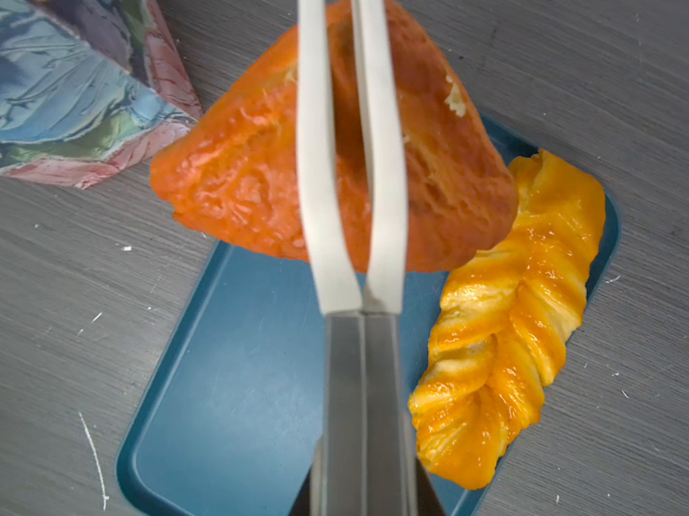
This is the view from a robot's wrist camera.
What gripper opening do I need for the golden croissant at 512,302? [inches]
I'd say 3.5 inches.
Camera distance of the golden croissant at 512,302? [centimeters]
Somewhere near 25.3 centimeters.
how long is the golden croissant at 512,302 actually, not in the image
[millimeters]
About 220 millimeters, I think.
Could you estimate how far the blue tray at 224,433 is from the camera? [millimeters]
287 millimeters, roughly.
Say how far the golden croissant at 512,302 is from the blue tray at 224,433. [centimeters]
approx 24.1 centimeters
